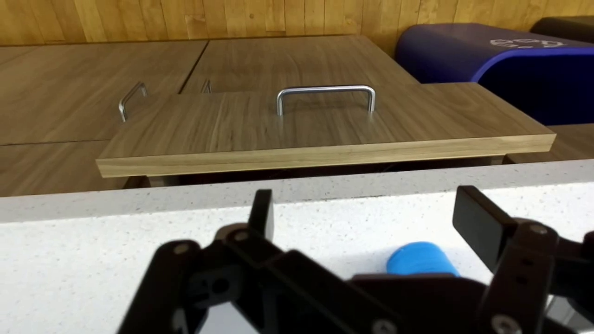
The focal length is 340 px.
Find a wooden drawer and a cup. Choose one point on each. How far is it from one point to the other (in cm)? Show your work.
Wooden drawer: at (325, 125), depth ≈ 35.2 cm
Cup: at (419, 260), depth ≈ 31.0 cm
Offset in the image plane ≈ 15.3 cm
Depth offset = 35.2 − 31.0 = 4.2 cm
Straight-line distance = √(offset in the image plane² + depth offset²) = √(15.3² + 4.2²) = 15.9 cm
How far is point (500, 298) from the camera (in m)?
0.078
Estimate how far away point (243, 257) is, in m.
0.105
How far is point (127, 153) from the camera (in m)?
0.317
